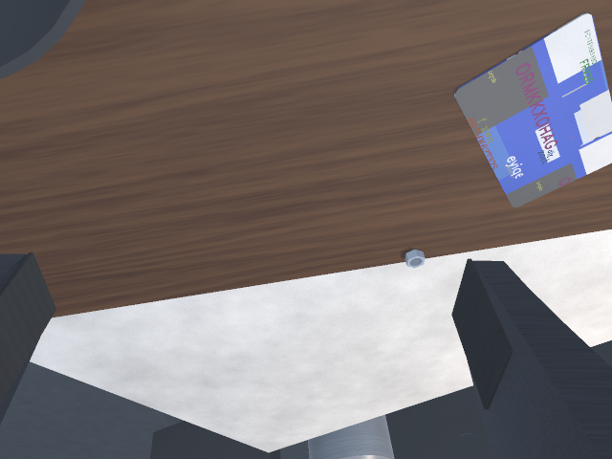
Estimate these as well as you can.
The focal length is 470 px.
* **Euclidean the nut at (414, 258)–the card at (543, 113):** 9.8 cm
* **point (468, 457)/the card at (543, 113) farther from lens:** point (468, 457)
* **farthest of point (101, 145) and the nut at (414, 258):** the nut at (414, 258)
* **distance from camera to point (348, 40):** 17.0 cm
* **depth difference (point (200, 435) farther than point (62, 194)):** 223.4 cm
* **camera depth of point (316, 56):** 17.4 cm
* **point (346, 39) distance from viewpoint:** 17.0 cm
